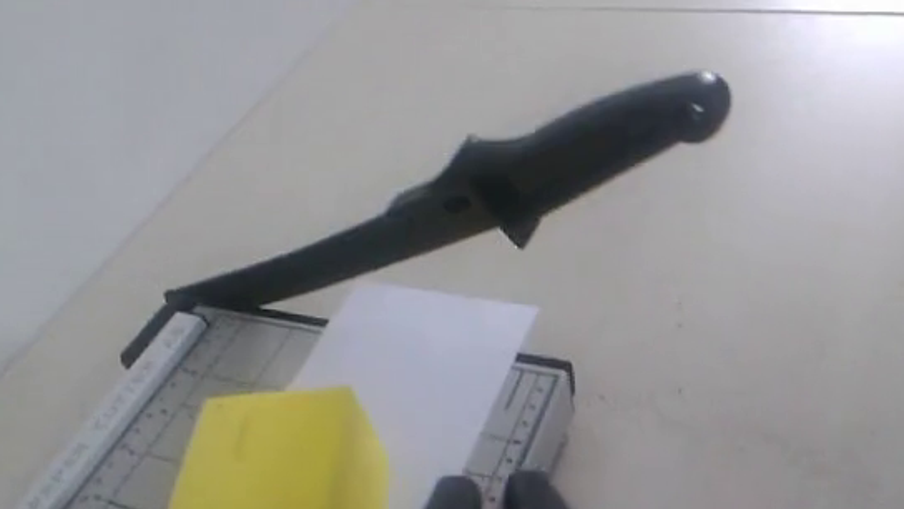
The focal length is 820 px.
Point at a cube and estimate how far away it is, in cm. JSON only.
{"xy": [280, 501], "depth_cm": 28.9}
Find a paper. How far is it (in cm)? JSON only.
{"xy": [426, 358], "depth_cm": 40.3}
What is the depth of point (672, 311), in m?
0.436
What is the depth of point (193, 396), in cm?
41.4
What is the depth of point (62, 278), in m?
0.538
